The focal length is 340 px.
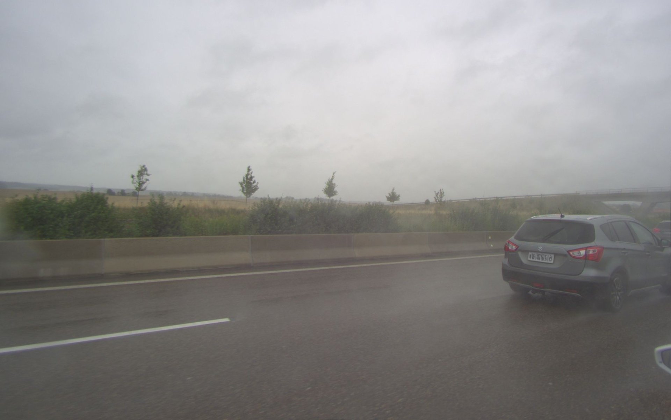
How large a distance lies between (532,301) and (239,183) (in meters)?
33.6

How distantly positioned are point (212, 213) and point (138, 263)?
2439 mm

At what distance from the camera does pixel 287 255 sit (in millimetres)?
10357

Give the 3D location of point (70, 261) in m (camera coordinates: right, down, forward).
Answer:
(-6.11, 1.07, 7.86)

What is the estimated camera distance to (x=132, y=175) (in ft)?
98.7

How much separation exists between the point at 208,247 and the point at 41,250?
351 cm

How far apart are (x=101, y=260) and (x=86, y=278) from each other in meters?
0.47

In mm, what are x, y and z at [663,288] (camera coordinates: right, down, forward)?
(6745, 1508, 7126)

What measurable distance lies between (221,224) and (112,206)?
2767mm

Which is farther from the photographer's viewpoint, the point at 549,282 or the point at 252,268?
the point at 252,268

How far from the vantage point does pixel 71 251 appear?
7.85 m

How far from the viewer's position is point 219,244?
9504 mm

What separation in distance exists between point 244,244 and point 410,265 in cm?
603

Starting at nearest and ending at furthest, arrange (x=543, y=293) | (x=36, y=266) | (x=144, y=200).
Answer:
(x=543, y=293) → (x=36, y=266) → (x=144, y=200)

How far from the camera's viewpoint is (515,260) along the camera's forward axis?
4451 millimetres

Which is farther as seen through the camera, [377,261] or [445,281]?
[377,261]

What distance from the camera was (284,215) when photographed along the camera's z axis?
11045mm

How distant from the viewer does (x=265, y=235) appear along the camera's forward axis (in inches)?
403

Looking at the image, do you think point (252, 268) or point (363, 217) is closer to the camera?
point (252, 268)

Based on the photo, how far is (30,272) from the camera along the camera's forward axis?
738 cm

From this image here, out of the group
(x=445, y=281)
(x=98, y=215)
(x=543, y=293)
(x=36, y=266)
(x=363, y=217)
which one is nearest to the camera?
(x=543, y=293)

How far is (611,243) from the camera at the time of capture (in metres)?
5.61

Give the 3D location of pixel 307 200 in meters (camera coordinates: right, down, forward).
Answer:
(-1.07, -0.42, 11.96)
